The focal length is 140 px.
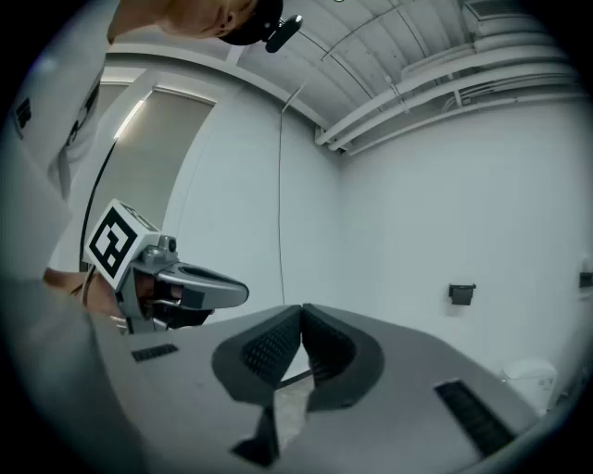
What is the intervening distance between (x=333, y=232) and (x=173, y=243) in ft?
4.506

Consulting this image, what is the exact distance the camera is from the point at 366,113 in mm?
916

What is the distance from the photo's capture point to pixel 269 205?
3.324 feet

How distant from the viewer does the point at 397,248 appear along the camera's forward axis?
3.360 ft

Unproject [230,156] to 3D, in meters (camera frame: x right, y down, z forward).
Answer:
(-0.494, -0.563, 0.857)

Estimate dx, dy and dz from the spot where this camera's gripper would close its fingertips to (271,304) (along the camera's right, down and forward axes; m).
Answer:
(-0.203, 0.449, 0.849)

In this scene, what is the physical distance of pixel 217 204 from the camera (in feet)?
2.621

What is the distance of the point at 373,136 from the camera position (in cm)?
126.3

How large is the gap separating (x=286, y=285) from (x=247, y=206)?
0.654 metres

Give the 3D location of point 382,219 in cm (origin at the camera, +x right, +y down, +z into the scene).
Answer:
(76.1, -14.8, 117.6)

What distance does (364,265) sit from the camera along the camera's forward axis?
1.250m

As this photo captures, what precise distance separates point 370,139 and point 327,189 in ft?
2.582

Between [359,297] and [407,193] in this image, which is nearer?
[407,193]

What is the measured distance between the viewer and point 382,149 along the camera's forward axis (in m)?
1.229

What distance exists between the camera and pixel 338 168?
5.332 feet

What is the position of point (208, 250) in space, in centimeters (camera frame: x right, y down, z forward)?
(-54.5, 8.7, 75.1)

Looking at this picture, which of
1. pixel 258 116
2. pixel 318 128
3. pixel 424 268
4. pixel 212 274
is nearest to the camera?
pixel 212 274

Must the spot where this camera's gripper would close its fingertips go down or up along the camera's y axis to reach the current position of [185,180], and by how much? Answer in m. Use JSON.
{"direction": "up", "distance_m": 0.398}

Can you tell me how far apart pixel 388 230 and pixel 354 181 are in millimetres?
701

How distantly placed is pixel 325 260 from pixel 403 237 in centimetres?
72.5

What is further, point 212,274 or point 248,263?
point 248,263

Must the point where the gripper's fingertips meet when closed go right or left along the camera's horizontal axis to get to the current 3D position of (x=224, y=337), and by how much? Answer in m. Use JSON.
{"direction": "left", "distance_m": 0.031}

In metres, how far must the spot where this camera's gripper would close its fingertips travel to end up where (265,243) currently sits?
0.898

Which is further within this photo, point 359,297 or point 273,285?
point 359,297

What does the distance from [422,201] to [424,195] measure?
0.050 metres

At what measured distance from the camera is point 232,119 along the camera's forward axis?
2.830ft

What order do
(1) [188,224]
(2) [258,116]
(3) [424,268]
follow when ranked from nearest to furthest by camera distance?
(1) [188,224] → (3) [424,268] → (2) [258,116]
